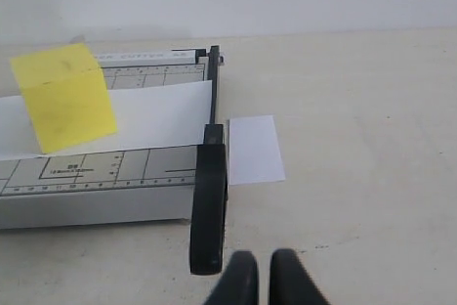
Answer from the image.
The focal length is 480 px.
<question>Check the length of the yellow cube at pixel (63,97). I need it in inches. Answer in a sentence.</question>
<answer>I make the yellow cube at pixel (63,97) about 3.2 inches.</answer>
<question>The black cutter blade at pixel (211,181) or the grey cutter board at pixel (73,191): which one is farther away from the camera? Answer in a sentence.</question>
<answer>It's the grey cutter board.</answer>
<question>Which is nearer in depth, the yellow cube at pixel (63,97) or the white paper at pixel (151,117)? Answer in a sentence.</question>
<answer>The yellow cube is closest.</answer>
